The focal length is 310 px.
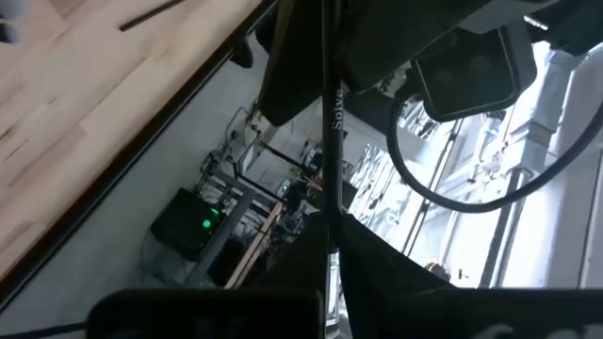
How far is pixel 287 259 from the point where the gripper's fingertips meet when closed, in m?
0.04

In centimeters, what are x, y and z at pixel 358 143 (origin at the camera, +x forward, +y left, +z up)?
(488.8, -89.2, 44.0)

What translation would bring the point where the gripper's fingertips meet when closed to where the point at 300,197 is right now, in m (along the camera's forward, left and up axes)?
(3.328, 0.039, -0.274)

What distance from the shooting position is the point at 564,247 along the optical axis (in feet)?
8.36

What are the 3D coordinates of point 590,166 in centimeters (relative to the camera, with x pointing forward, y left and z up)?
(265.6, -252.1, 4.4)

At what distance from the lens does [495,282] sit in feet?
9.58

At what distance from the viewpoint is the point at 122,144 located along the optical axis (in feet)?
1.41

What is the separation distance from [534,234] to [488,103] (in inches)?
133.62

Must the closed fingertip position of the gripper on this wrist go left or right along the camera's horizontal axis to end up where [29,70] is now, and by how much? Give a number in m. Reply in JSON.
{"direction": "left", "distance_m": 0.251}

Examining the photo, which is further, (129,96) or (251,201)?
(251,201)

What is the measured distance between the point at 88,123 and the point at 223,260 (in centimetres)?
269.2

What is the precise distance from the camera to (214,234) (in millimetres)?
2741

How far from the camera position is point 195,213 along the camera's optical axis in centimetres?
277.6

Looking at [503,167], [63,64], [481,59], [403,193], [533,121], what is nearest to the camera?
[481,59]

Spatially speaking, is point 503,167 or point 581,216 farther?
point 503,167

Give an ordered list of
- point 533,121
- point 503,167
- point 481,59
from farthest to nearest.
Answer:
point 503,167
point 533,121
point 481,59

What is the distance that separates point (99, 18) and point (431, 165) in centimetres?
445.3

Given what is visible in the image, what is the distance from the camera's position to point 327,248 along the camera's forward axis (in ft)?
0.26

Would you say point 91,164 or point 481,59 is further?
point 91,164

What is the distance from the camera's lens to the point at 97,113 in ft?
1.18

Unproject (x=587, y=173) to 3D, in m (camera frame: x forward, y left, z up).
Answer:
(2.645, -2.487, -0.022)

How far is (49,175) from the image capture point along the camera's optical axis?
0.34 m

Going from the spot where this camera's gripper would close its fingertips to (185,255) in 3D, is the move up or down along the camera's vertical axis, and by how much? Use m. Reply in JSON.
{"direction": "down", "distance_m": 0.726}

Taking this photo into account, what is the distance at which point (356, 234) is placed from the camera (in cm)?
8.6

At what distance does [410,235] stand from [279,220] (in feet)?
5.90

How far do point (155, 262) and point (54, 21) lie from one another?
2954mm

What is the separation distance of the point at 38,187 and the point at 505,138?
4160 mm
